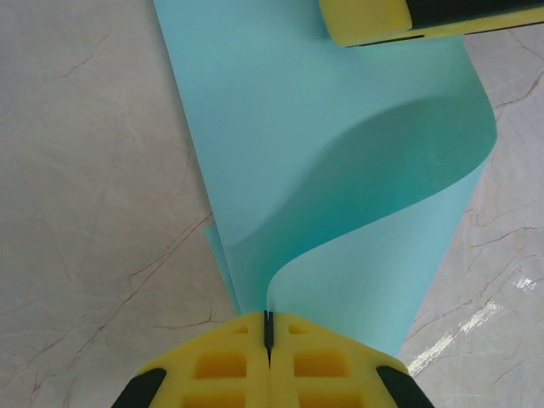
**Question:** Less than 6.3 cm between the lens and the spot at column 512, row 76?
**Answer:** nope

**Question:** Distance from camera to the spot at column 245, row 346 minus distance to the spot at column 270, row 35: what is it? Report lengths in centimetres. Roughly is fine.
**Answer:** about -3 cm

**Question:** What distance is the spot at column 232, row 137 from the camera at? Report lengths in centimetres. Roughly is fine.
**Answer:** about 10 cm

